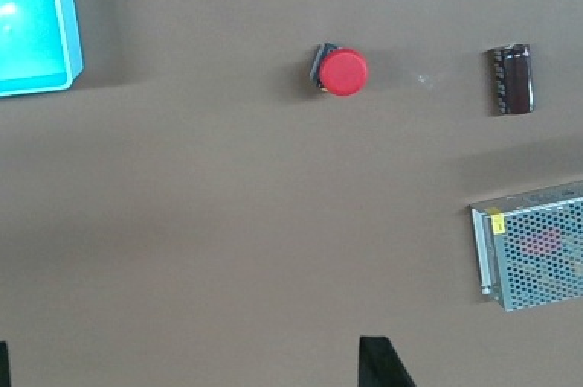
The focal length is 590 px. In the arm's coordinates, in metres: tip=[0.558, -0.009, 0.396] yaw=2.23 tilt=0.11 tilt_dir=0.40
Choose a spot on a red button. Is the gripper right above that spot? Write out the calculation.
Red button: pixel (344, 73)
Spot straight below the gripper: (225, 113)
Offset right in the image ≈ 0.099 m
Offset up in the image ≈ 0.043 m
Image right, in the arm's axes = (cos(yaw), sin(yaw)) = (cos(2.23), sin(2.23)) = (-0.612, 0.790)
Image up, in the arm's axes = (-sin(yaw), cos(yaw)) = (-0.790, -0.612)
Move = offset right × image right + offset up × image up = 0.099 × (-0.612, 0.790) + 0.043 × (-0.790, -0.612) = (-0.095, 0.052) m
Goal = tip + move = (0.558, -0.009) + (-0.095, 0.052) = (0.463, 0.043) m
Length of the move = √((-0.095)² + 0.052²) = 0.108 m
Lined up (within 0.02 m)? 0.108 ≥ 0.02, so no
